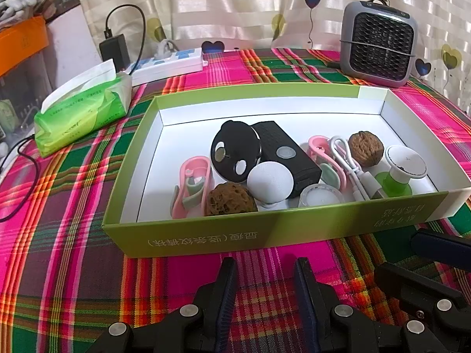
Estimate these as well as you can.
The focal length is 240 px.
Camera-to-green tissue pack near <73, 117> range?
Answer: 20.4 cm
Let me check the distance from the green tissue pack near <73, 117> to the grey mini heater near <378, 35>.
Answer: 42.4 cm
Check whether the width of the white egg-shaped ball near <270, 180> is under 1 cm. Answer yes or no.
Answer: no
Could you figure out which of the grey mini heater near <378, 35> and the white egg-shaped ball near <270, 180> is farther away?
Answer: the grey mini heater
